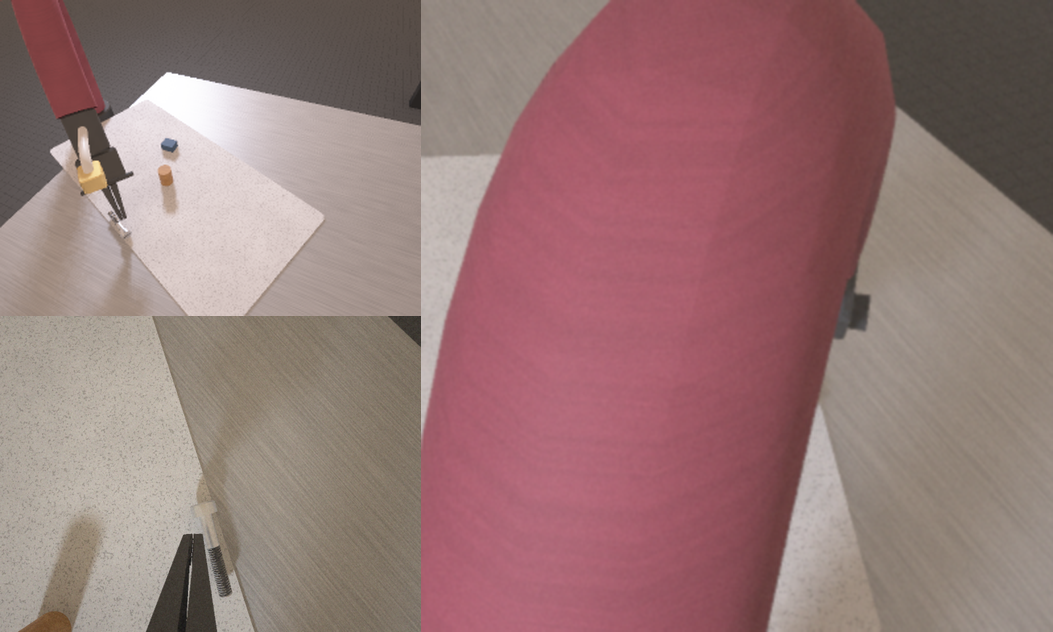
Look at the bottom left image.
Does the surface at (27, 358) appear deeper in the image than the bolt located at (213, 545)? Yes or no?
yes

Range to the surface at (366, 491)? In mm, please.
160 mm

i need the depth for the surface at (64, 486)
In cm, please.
15.7 cm

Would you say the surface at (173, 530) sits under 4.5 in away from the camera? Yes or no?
no

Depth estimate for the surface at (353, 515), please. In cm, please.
15.7 cm

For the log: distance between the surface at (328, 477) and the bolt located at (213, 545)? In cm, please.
10.8 cm

